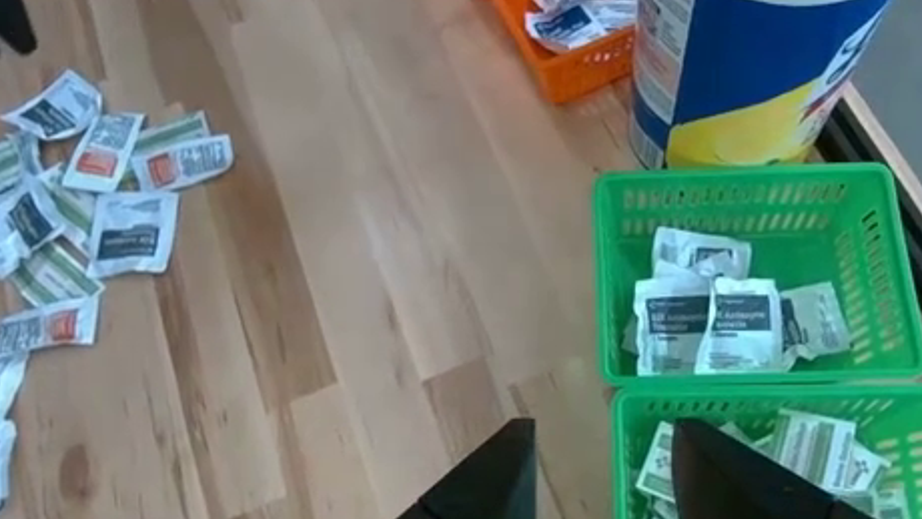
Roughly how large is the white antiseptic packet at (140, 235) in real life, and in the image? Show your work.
True size ≈ 5.2 cm
Endpoints: (91, 235), (173, 235)
Apparent size = 173 - 91 = 82 px
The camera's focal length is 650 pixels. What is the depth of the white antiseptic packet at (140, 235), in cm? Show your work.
Distance from the camera = focal length × true size / apparent size = 650 × 5.2 / 82 = 41.2 cm
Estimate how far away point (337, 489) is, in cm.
34.8
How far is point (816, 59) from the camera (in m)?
0.263
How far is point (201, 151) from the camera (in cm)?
41.5
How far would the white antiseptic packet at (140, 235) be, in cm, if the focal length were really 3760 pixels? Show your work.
Distance from the camera = focal length × true size / apparent size = 3760 × 5.2 / 82 = 238.4 cm
